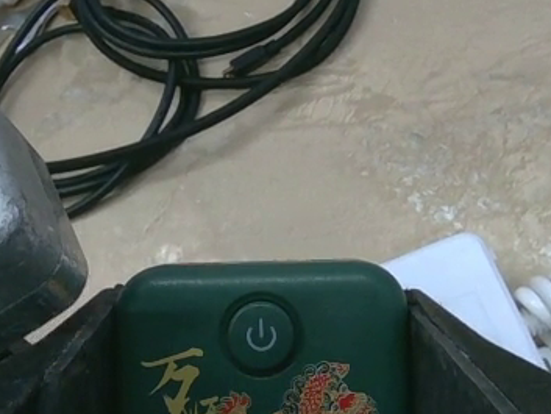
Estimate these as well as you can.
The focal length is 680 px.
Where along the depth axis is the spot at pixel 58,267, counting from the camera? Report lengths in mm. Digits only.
109

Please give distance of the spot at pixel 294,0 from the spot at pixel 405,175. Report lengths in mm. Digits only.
123

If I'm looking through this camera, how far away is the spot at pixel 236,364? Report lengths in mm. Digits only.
126

